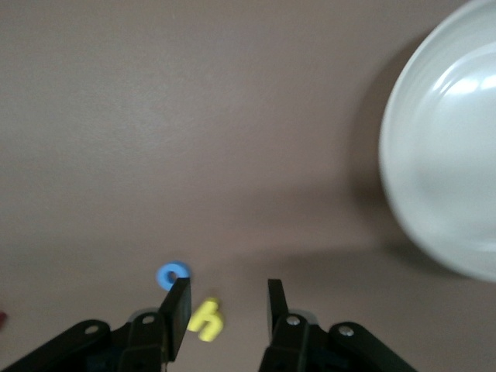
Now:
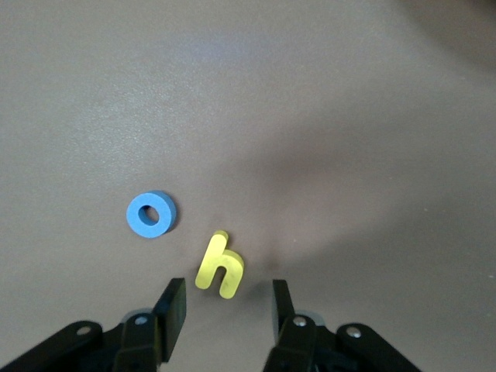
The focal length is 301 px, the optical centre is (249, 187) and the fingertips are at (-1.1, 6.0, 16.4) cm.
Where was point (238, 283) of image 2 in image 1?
[218, 334]
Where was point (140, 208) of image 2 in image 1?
[166, 272]
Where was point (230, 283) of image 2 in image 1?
[212, 333]
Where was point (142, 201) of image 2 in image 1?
[169, 269]
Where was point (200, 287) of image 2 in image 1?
[191, 330]
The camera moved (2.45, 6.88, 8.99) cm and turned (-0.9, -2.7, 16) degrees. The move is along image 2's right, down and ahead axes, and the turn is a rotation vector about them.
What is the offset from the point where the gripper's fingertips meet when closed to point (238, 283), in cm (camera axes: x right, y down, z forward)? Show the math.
In image 1: (218, 334)
Lens distortion: small
Corrected for the turn = (218, 334) rotated by (0.9, 2.7, -16) degrees = (273, 329)
Shift in y = 329 - 283 = 46 px
Pixels from centre = 329 - 187 = 142 px
Depth = (focal length · move down - pixels from centre · move ahead) / shift = (301 · 6.88 - 142 · 8.99) / 46 = (2070.88 - 1276.58) / 46 = 794.3 / 46 = 17.3 cm
Right of the camera = (x - centre x) · depth / focal length = (238 - 249) · 17.3 / 301 = -0.6 cm
Down from the camera = (y - centre y) · depth / focal length = (283 - 187) · 17.3 / 301 = 5.5 cm
Offset = (right, down, depth) - fingertips = (-0.6, 5.5, 17.3) - (-1.1, 6.0, 16.4) = (0.5, -0.5, 0.9) cm
Between the fingers? maybe
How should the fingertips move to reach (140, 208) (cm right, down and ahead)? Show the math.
In image 1: (166, 272)
Lens distortion: small
Corrected for the turn = (166, 272) rotated by (0.9, 2.7, -16) degrees = (207, 283)
Shift in y = 283 - 208 = 75 px
Pixels from centre = 283 - 187 = 96 px
Depth = (focal length · move down - pixels from centre · move ahead) / shift = (301 · 6.88 - 96 · 8.99) / 75 = (2070.88 - 863.04) / 75 = 1207.84 / 75 = 16.1 cm
Right of the camera = (x - centre x) · depth / focal length = (140 - 249) · 16.1 / 301 = -5.8 cm
Down from the camera = (y - centre y) · depth / focal length = (208 - 187) · 16.1 / 301 = 1.1 cm
Offset = (right, down, depth) - fingertips = (-5.8, 1.1, 16.1) - (-1.1, 6.0, 16.4) = (-4.7, -4.9, -0.3) cm
Between the fingers? no
